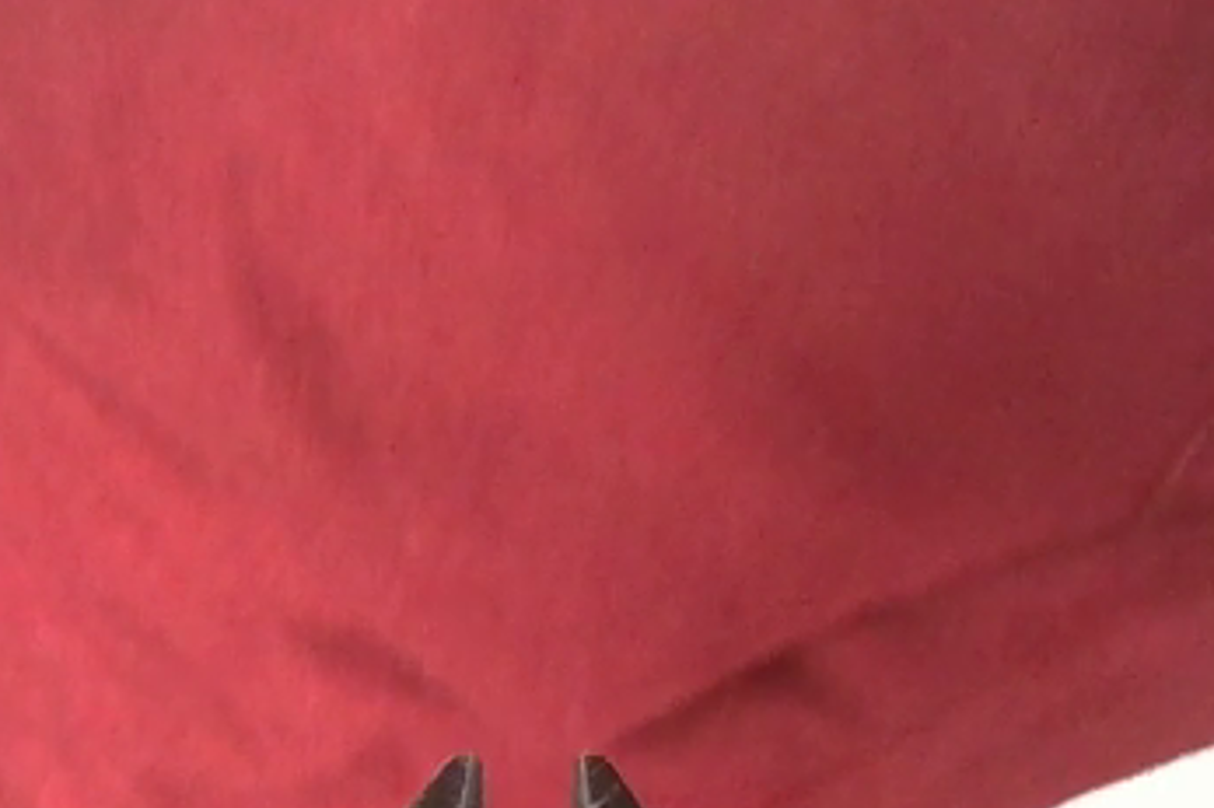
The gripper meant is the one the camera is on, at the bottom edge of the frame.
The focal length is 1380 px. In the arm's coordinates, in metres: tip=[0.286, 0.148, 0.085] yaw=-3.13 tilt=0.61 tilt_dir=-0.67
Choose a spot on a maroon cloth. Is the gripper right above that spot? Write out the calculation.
Maroon cloth: pixel (890, 299)
Spot straight below the gripper: (766, 531)
Offset right in the image ≈ 0.014 m
Offset up in the image ≈ 0.038 m
Image right, in the arm's axes = (cos(yaw), sin(yaw)) = (cos(-3.13), sin(-3.13)) = (-1.000, -0.012)
Image up, in the arm's axes = (-sin(yaw), cos(yaw)) = (0.012, -1.000)
Move = offset right · image right + offset up · image up = 0.014 · (-1.000, -0.012) + 0.038 · (0.012, -1.000) = (-0.014, -0.038) m
New position = tip + move = (0.286, 0.148) + (-0.014, -0.038) = (0.272, 0.110) m
Distance to move = √((-0.014)² + (-0.038)²) = 0.040 m
Lined up (within 0.02 m)? 0.040 ≥ 0.02, so no
